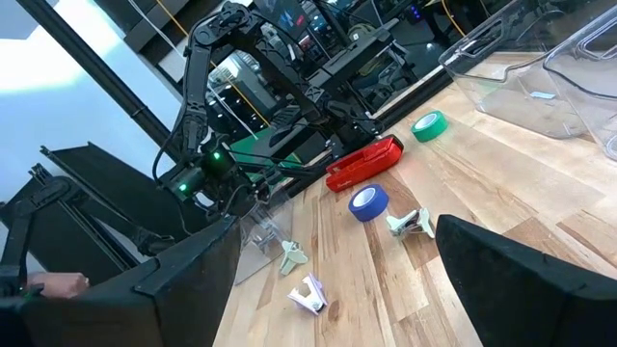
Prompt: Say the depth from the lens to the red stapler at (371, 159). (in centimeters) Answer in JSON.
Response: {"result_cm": 58.5}

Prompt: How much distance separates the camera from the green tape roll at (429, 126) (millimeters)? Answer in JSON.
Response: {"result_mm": 549}

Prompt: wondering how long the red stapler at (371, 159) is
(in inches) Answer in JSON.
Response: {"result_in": 6.8}

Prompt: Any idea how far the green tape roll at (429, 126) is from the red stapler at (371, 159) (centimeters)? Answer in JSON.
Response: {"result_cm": 11.6}

